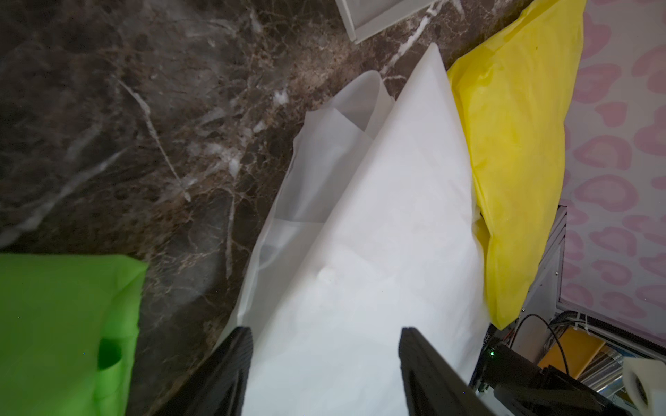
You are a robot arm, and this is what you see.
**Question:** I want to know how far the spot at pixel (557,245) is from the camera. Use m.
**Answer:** Approximately 0.470 metres

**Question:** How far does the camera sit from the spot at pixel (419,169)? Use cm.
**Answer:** Approximately 14.4 centimetres

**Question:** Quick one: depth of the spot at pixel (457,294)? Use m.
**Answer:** Approximately 0.206 metres

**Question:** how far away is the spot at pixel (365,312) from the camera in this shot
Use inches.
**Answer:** Approximately 5.4 inches

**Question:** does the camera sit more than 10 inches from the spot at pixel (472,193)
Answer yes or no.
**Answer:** No

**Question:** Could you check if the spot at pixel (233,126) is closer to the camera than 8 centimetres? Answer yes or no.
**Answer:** No

